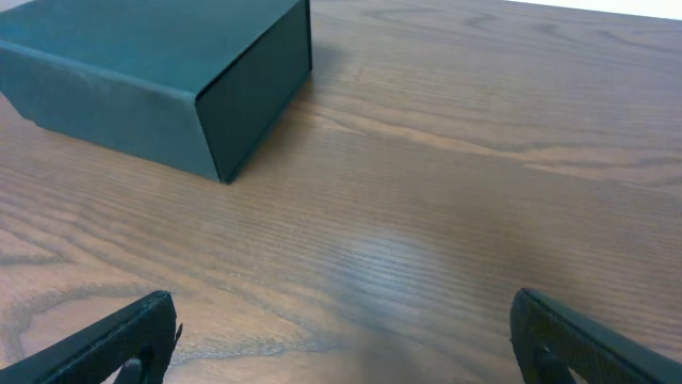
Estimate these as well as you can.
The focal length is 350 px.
Find the depth of the container near <160, 80>.
Answer:
21.7 cm
Which way, and how far, should the hand shift sideways to be centered on the container near <160, 80>?
Answer:
Left: 11.3 cm
What's the vertical misalignment between the gripper heading and the container near <160, 80>, seen in the wrist cam?
Answer:
Up: 4.4 cm
